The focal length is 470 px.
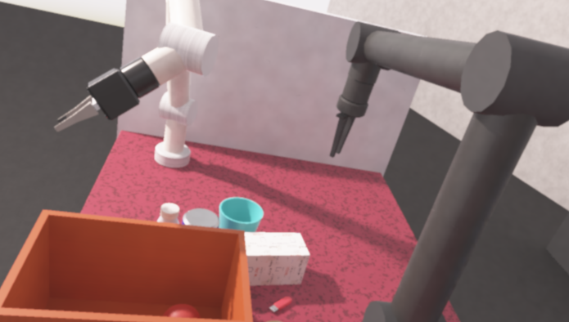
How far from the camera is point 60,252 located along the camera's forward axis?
72.1 centimetres

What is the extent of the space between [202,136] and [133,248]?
64.8 cm

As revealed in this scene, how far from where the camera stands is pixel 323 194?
1261 millimetres

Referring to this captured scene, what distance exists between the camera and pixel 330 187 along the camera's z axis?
1.30 meters

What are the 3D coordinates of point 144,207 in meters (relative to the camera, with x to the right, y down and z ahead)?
(-0.309, 0.102, 1.033)

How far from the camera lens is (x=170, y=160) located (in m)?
1.19

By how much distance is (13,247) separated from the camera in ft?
6.24

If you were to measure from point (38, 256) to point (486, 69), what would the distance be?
2.055ft

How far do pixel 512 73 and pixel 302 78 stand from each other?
887 millimetres

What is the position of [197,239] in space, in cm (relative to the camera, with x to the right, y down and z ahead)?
(-13.8, 12.6, 74.3)

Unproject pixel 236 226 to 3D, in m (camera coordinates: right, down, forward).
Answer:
(-0.095, 0.129, 0.913)

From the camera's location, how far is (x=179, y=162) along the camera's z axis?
1.20m

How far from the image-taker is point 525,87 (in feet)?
1.43

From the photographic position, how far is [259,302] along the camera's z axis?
33.83 inches

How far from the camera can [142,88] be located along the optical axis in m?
0.72

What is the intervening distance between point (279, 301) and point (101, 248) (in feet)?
1.09
